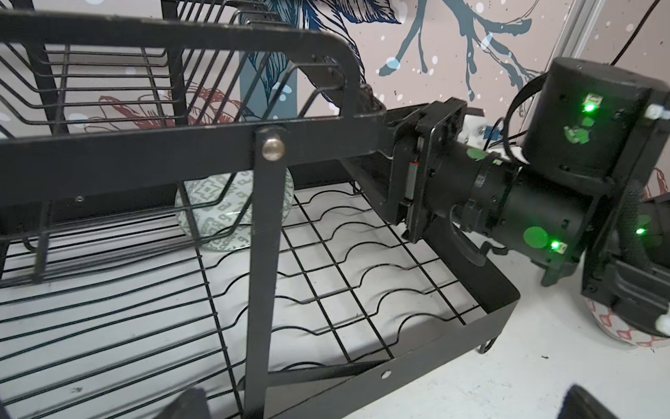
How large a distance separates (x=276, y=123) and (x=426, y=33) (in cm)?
56.4

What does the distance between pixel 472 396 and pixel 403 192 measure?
19.7 cm

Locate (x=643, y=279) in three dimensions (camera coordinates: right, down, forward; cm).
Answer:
(17.1, 3.6, 17.9)

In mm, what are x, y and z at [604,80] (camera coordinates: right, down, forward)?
(141, -63, 170)

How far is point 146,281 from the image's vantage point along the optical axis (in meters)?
0.361

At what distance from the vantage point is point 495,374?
13.53 inches

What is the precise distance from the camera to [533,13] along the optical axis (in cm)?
64.3

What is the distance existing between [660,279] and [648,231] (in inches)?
1.22

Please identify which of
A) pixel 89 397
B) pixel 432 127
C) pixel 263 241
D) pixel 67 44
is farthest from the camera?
pixel 89 397

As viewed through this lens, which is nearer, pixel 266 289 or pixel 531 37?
pixel 266 289

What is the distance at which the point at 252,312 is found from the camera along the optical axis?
0.174 meters

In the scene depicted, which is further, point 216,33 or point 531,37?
point 531,37

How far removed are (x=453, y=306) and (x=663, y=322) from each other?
0.691 ft

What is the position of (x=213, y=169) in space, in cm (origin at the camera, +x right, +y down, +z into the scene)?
(-3.9, -1.2, 12.4)

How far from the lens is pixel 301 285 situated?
0.372 metres

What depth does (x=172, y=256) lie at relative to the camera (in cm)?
38.6

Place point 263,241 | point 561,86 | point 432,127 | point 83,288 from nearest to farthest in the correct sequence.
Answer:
point 263,241, point 561,86, point 432,127, point 83,288

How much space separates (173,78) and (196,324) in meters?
0.213

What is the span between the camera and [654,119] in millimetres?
167

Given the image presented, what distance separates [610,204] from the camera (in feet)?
0.644

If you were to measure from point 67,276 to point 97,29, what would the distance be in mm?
327

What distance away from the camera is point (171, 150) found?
0.373 feet

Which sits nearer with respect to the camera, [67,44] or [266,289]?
[67,44]
